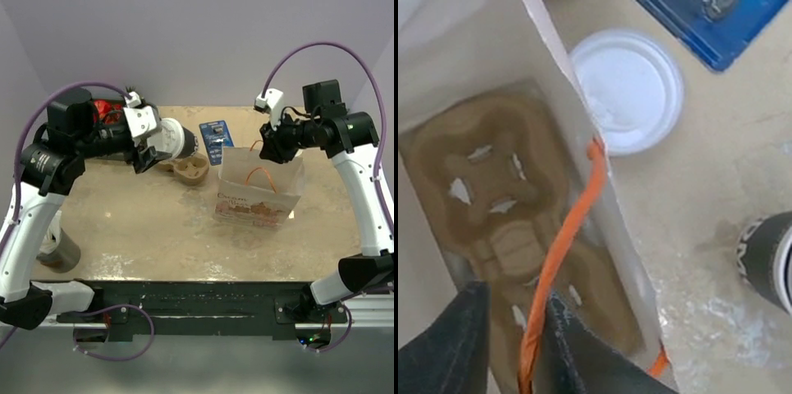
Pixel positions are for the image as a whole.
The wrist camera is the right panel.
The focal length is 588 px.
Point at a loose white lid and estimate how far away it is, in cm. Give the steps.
Location: (626, 87)
Opposite edges: (610, 30), (658, 143)
Apparent size = √((658 − 610)² + (143 − 30)²) = 123 px
True size ≈ 9.3 cm
Distance = focal length × true size / apparent size = 588 × 9.3 / 123 = 44.5 cm
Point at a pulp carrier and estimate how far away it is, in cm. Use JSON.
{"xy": [511, 207], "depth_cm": 38.9}
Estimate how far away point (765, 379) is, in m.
0.462
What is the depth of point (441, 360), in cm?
9.2
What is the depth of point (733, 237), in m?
0.459
